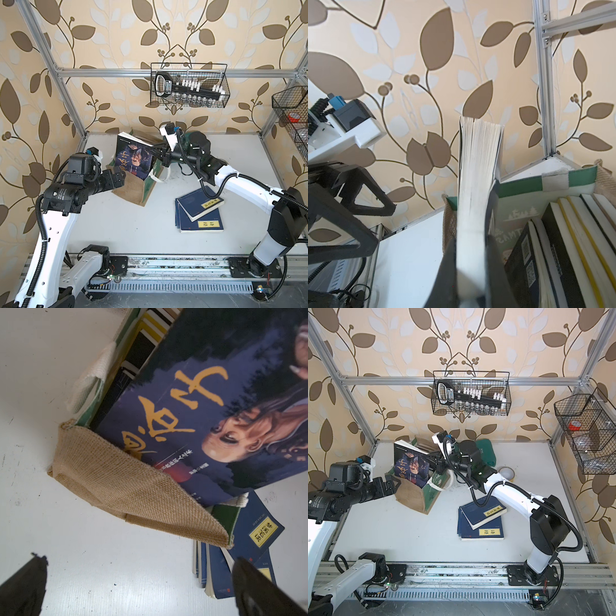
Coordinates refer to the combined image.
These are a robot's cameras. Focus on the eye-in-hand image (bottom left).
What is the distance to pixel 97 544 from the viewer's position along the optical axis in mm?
342

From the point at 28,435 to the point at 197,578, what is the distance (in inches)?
17.32

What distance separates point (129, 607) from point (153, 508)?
0.262 metres

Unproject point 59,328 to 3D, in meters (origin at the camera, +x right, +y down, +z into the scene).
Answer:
(-0.208, -0.273, 0.391)

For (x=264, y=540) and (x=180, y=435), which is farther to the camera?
(x=264, y=540)

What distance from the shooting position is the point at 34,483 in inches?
12.41

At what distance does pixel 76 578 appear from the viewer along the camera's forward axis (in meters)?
0.317

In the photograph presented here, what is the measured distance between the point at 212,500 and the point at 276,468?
0.066m

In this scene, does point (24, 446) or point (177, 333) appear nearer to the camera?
point (177, 333)

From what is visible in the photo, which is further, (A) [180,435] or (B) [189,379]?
(A) [180,435]

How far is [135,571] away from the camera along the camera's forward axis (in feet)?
1.188

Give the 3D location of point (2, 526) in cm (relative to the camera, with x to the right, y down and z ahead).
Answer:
(-24.7, 9.8, 28.5)

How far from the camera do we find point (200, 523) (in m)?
0.171

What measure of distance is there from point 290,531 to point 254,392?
23.71 inches

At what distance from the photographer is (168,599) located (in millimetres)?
380

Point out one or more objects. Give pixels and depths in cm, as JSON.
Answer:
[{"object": "dark blue book", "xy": [249, 410], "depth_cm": 13.2}]

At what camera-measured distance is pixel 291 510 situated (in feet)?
1.949

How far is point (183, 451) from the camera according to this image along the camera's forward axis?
162 mm
